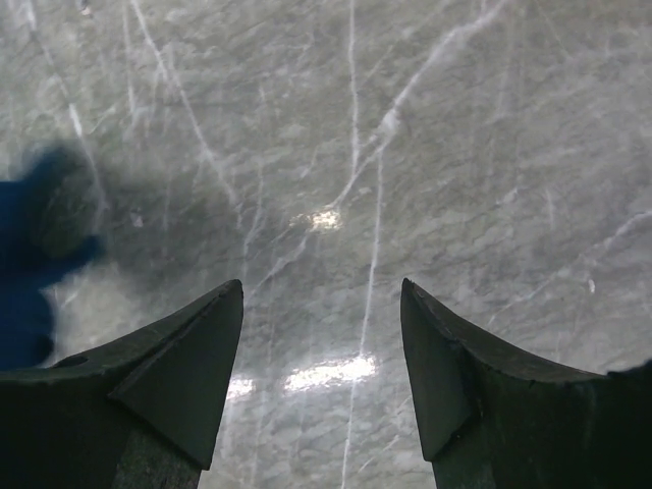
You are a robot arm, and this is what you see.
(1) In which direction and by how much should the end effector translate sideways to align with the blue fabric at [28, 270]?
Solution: Roughly 29.0 centimetres left.
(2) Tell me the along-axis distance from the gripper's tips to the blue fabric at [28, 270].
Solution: That'd be 14.0 centimetres.
